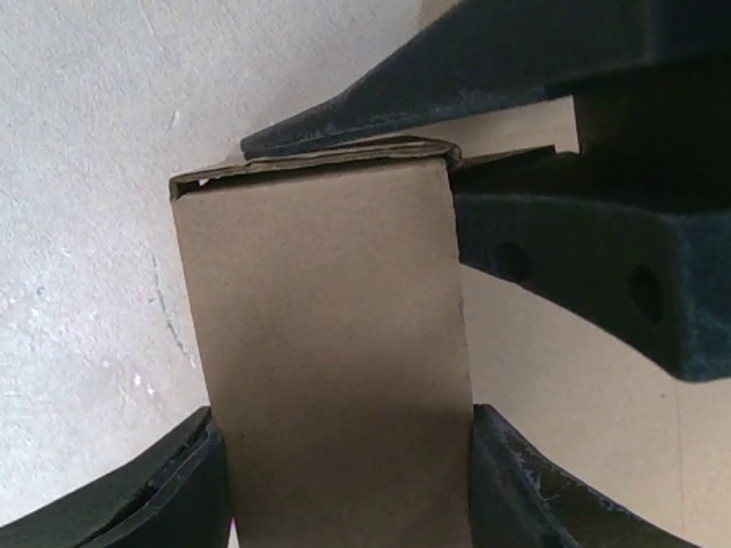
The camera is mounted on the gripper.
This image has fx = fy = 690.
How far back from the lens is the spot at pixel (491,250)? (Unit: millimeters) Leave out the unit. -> 119
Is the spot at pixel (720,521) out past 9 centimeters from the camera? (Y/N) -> Y
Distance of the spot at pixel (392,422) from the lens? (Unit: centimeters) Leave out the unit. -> 13.0
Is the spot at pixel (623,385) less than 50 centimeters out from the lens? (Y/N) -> Y
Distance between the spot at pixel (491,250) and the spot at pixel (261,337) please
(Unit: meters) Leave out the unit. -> 0.044
